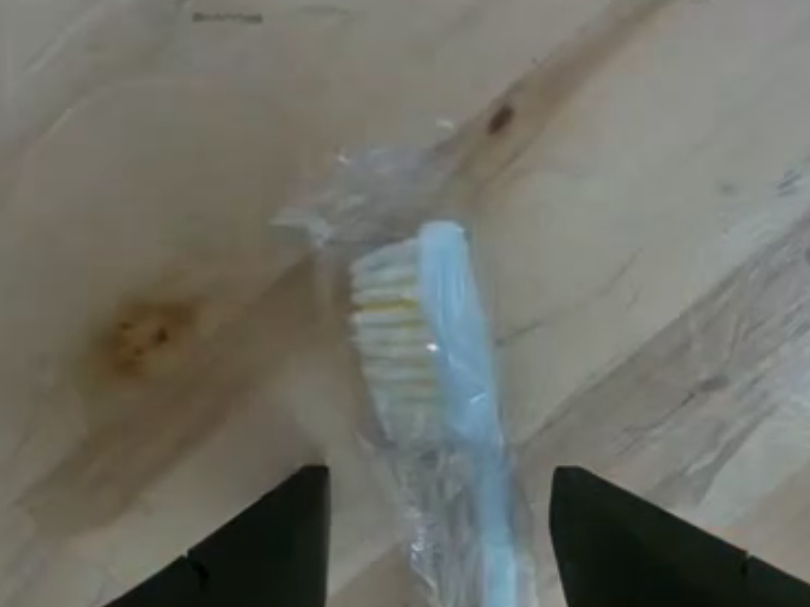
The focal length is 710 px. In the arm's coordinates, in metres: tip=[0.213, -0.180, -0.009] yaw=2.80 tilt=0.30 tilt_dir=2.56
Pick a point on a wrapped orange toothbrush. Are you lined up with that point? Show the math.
Wrapped orange toothbrush: pixel (436, 429)
Spot straight below the gripper: (436, 490)
Gap right in the image ≈ -0.002 m
Gap up in the image ≈ 0.013 m
Image right, in the arm's axes = (cos(yaw), sin(yaw)) = (cos(2.80), sin(2.80)) = (-0.942, 0.335)
Image up, in the arm's axes = (-sin(yaw), cos(yaw)) = (-0.335, -0.942)
Move = gap right × image right + gap up × image up = -0.002 × (-0.942, 0.335) + 0.013 × (-0.335, -0.942) = (-0.002, -0.013) m
New position = tip + move = (0.213, -0.180) + (-0.002, -0.013) = (0.211, -0.193) m
Distance to move = √((-0.002)² + (-0.013)²) = 0.013 m
Lined up (within 0.02 m)? 0.013 < 0.02, so yes
